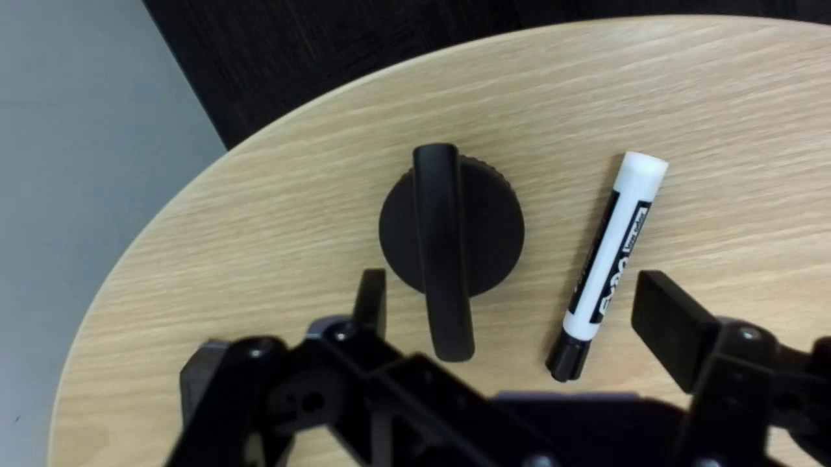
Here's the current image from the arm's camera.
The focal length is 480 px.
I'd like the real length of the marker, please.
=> 118 mm
